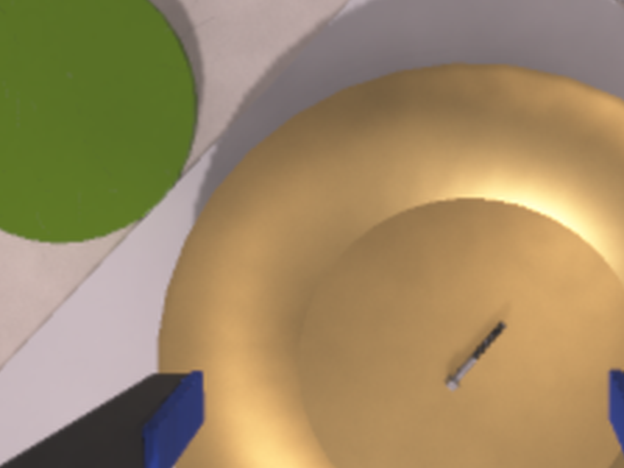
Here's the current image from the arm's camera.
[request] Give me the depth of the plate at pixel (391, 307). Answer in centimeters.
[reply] 25.9 cm
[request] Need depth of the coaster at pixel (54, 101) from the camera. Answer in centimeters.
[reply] 26.6 cm
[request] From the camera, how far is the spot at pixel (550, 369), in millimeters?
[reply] 253 mm
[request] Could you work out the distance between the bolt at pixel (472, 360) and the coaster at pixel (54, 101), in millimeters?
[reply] 158 mm
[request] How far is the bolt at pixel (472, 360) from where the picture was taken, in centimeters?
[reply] 25.4 cm
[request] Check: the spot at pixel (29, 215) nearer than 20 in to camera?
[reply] yes
